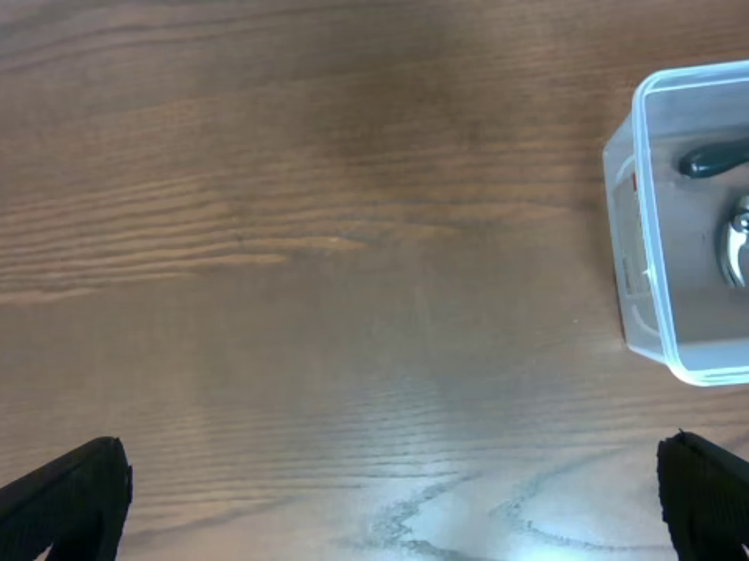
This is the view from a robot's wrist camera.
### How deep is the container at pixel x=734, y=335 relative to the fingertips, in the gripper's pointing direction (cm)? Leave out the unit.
25.5

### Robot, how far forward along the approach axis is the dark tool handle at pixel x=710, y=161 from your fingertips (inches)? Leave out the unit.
11.9

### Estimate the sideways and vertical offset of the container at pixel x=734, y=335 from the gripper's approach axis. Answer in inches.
9.6 to the right; 5.2 down

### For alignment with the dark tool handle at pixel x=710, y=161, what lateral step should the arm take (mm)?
219 to the right

